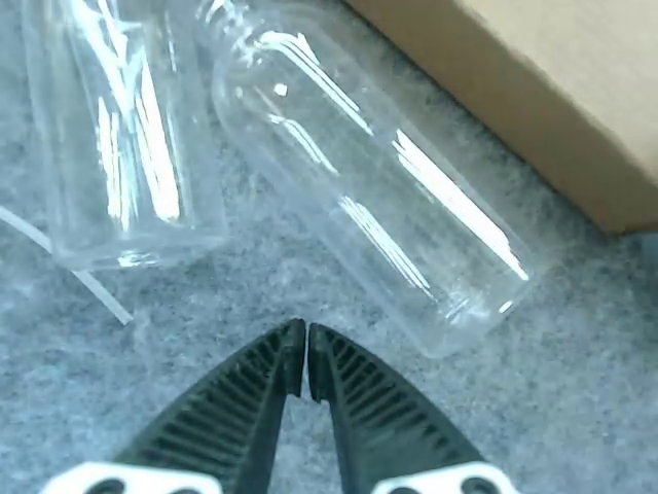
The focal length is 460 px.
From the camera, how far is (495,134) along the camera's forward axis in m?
0.141

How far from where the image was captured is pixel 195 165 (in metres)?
0.137

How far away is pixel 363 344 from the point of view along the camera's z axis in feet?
0.438

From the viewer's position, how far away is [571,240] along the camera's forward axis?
0.138 meters

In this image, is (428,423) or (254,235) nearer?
(428,423)

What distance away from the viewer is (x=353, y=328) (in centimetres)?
13.4

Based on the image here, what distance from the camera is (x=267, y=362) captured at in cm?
10.8

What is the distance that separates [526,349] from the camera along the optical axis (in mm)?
135

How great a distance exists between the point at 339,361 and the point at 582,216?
3.41 inches

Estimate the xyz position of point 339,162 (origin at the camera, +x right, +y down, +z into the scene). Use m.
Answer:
(0.000, -0.026, 0.138)

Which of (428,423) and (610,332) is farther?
(610,332)

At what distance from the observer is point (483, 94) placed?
0.130m

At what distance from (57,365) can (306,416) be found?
7.1 centimetres

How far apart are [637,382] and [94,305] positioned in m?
0.158

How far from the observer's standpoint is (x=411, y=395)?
0.317ft

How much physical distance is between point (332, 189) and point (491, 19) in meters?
0.060

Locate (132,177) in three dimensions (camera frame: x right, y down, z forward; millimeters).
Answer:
(-61, -20, 136)

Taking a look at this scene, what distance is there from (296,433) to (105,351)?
0.058 metres

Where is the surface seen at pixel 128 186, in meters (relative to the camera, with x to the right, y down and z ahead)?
(-0.062, -0.018, 0.135)

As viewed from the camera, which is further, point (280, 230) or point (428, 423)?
point (280, 230)

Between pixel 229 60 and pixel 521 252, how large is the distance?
0.342 ft
